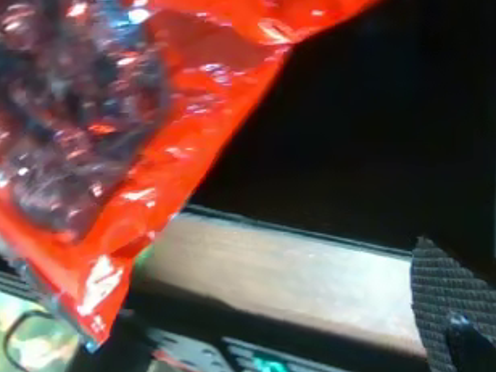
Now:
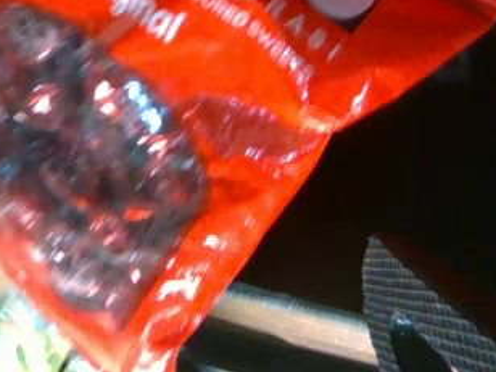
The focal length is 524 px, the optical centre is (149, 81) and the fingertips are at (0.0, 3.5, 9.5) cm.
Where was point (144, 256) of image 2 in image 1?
[105, 168]
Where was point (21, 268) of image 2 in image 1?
out of view
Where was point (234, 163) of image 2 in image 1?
[198, 75]
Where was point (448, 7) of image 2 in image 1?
out of view
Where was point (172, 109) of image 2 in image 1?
[144, 23]
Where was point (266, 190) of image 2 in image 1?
[228, 100]
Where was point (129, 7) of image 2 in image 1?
out of view
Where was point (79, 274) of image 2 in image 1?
[42, 189]
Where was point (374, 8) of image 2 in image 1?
out of view
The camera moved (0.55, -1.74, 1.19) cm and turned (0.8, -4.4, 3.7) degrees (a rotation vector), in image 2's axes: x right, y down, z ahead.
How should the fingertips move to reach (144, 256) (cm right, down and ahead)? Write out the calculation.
In image 1: (105, 168)
Lens distortion: small
With the camera's turn undone = (105, 168) rotated by (-0.8, 4.4, -3.7) degrees = (151, 177)
Shift in y = 177 - 256 = -79 px
Pixels from centre = 177 - 81 = 96 px
Depth = (focal length · move down - pixels from centre · move ahead) / shift = (524 · (-1.74) - 96 · 1.19) / (-79) = (-911.76 - 114.24) / (-79) = -1026 / (-79) = 13.0 cm
Right of the camera = (x - centre x) · depth / focal length = (144 - 149) · 13.0 / 524 = -0.1 cm
Down from the camera = (y - centre y) · depth / focal length = (256 - 81) · 13.0 / 524 = 4.3 cm
From the fingertips = (right, down, depth) - fingertips = (-0.1, 4.3, 13.0) - (0.0, 3.5, 9.5) = (-0.1, 0.8, 3.5) cm
Is that point where the fingertips would close? no
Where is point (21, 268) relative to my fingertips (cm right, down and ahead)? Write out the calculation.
In image 1: out of view, so can't triangulate
Depth ≈ 15.0 cm
Right of the camera = (x - centre x) · depth / focal length = (21 - 149) · 15.0 / 524 = -3.7 cm
Down from the camera = (y - centre y) · depth / focal length = (268 - 81) · 15.0 / 524 = 5.4 cm
From the fingertips = (right, down, depth) - fingertips = (-3.7, 5.4, 15.0) - (0.0, 3.5, 9.5) = (-3.7, 1.9, 5.5) cm
Is that point where the fingertips would close? no
